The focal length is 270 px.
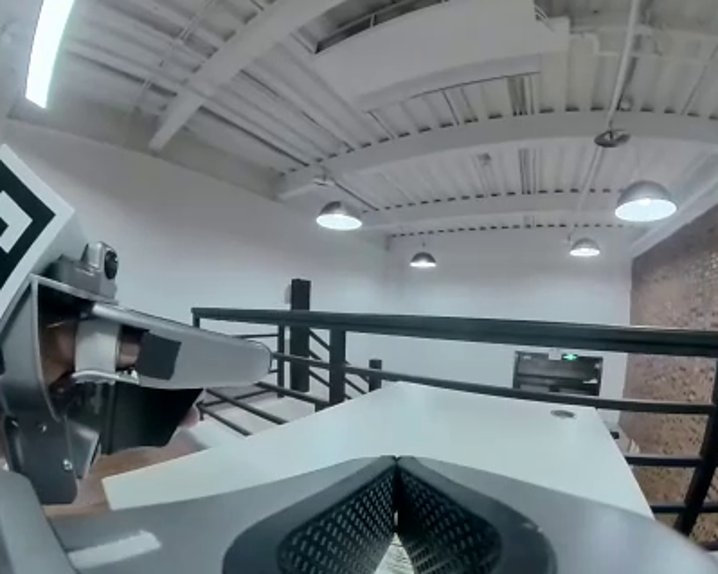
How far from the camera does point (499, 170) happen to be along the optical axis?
357.1 centimetres

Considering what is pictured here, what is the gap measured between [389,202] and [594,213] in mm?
3768

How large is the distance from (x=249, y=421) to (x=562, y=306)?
5.921m

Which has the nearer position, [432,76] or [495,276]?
[432,76]

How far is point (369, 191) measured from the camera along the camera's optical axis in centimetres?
483.9

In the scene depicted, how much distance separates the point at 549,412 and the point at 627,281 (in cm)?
612.3

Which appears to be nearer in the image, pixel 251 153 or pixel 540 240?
pixel 251 153

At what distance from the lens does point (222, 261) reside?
3.688 metres

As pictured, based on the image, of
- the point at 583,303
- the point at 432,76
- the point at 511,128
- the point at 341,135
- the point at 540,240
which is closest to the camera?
the point at 432,76

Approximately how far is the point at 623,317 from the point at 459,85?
5.522 metres

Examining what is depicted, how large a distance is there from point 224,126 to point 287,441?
3848 millimetres

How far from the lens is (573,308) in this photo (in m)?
4.628

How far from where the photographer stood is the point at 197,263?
3.397 m

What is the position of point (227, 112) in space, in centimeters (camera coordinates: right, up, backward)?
(-153.4, 202.6, -281.8)

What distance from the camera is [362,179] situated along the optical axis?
14.421 ft

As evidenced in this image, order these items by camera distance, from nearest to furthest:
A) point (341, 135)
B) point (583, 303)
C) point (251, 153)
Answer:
point (341, 135) < point (251, 153) < point (583, 303)

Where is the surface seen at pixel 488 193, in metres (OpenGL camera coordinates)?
(2.211, 1.694, -4.361)

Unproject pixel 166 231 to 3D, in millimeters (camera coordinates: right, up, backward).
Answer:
(-2372, 732, -3065)

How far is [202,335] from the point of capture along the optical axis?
0.426 feet

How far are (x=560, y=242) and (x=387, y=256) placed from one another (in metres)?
4.208

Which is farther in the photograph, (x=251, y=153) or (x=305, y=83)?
(x=251, y=153)

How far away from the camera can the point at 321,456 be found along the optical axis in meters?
0.374

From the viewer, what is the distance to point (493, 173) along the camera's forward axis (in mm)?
3706
